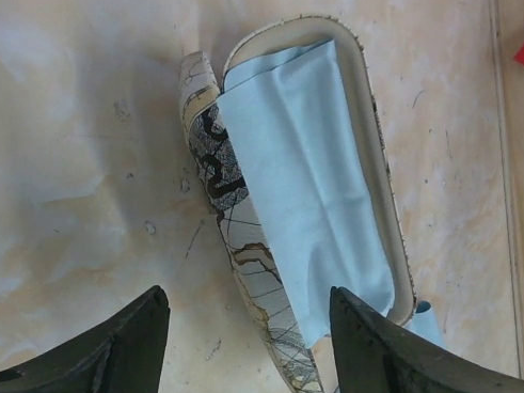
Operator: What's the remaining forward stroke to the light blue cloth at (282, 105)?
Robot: About 8.1cm along the axis.
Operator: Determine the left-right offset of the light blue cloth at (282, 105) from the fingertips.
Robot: Just about 1.4cm right.
